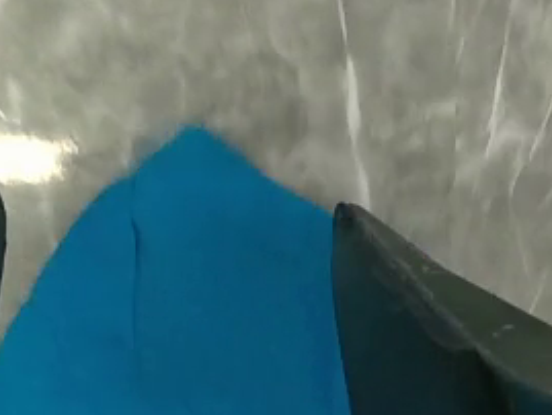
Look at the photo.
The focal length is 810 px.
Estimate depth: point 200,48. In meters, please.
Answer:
The camera is 0.306 m from point 200,48.
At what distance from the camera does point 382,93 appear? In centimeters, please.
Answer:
The depth is 32.3 cm.
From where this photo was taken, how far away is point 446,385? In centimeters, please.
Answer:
It's 8.6 cm away.
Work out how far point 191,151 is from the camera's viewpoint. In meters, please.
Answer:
I'd estimate 0.307 m.
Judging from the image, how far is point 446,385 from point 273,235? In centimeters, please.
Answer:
About 23.0 cm apart.
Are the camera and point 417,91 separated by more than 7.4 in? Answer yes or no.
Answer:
Yes
